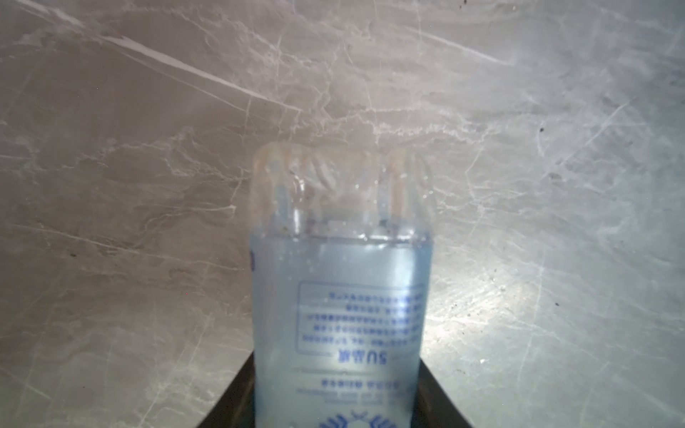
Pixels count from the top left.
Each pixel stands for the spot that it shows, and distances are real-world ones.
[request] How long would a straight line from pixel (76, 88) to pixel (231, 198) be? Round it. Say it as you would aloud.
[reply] twelve centimetres
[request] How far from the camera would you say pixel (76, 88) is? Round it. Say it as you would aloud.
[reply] fifteen centimetres
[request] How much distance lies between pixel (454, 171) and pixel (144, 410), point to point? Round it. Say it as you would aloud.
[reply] twenty-four centimetres
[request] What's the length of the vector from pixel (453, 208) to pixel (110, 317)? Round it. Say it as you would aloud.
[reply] twenty-three centimetres
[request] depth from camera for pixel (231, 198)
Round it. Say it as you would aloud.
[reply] fifteen centimetres
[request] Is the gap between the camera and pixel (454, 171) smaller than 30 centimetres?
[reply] yep
